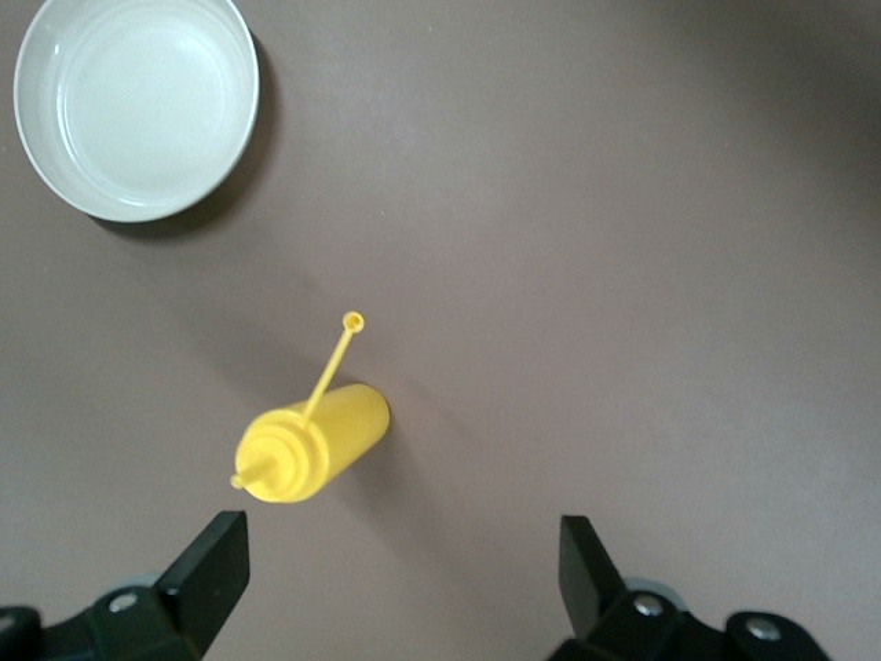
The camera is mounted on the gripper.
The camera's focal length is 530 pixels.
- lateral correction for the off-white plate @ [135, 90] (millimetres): left 231
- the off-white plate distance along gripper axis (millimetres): 283
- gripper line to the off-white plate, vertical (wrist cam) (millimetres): up 221
